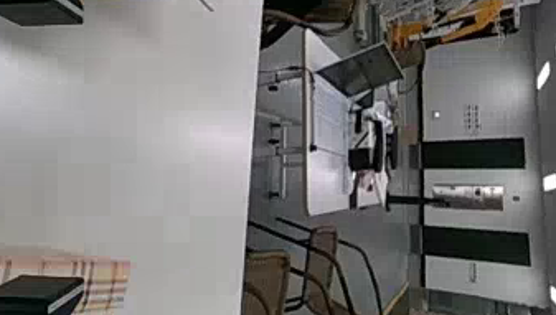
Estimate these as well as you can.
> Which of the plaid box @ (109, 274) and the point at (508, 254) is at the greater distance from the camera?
The point at (508, 254)
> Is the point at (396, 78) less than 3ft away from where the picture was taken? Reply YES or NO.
NO
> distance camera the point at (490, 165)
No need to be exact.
29ft
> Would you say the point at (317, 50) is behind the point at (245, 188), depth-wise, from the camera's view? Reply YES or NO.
YES
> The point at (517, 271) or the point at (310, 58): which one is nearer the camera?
The point at (310, 58)
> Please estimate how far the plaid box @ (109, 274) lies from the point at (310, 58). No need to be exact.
3ft
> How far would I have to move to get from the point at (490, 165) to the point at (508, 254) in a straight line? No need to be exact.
7ft
